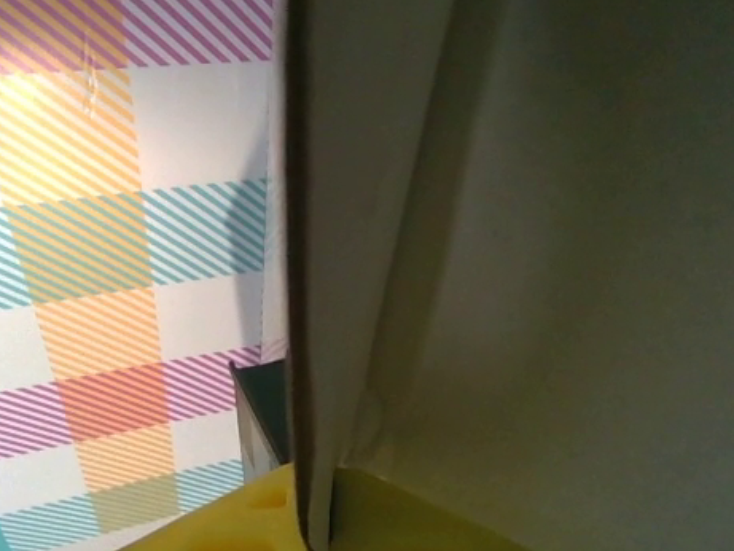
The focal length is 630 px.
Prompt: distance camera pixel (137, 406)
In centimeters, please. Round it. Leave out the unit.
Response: 55

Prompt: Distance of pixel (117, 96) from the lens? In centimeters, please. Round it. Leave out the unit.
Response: 37

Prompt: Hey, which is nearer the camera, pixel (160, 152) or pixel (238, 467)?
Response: pixel (160, 152)

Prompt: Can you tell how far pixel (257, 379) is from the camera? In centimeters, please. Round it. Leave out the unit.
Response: 39

